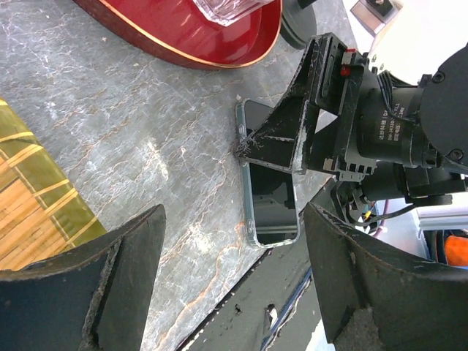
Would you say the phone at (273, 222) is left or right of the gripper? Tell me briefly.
Hmm, right.
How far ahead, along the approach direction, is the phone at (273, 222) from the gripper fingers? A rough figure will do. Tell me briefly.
Roughly 7 centimetres.
